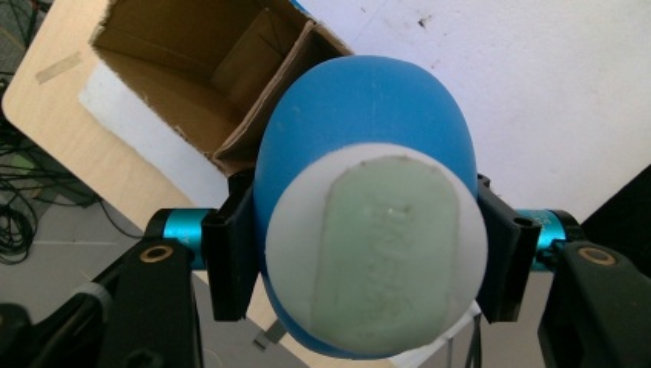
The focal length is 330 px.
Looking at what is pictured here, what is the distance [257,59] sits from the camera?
1.134ft

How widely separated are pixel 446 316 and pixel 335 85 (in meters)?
0.058

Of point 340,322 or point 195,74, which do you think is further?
point 195,74

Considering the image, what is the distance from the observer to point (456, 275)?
0.065 metres

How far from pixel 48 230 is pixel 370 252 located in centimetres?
163.2

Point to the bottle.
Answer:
(361,138)

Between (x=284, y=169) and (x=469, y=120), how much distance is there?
0.300 meters

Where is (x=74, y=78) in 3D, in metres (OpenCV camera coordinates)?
(-0.295, -0.124, 0.388)

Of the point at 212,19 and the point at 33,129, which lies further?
the point at 33,129

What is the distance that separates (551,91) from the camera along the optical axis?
0.317 m

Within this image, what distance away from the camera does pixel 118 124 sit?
1.258 feet

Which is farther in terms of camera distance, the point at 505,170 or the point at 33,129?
the point at 33,129

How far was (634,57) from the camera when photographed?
30.5 centimetres

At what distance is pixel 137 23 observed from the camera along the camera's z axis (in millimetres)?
218

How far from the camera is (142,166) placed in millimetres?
395

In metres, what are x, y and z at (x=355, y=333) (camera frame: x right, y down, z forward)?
(0.006, 0.030, 0.066)

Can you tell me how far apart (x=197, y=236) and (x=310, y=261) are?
0.108ft

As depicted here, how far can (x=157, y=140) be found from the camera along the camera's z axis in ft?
1.248
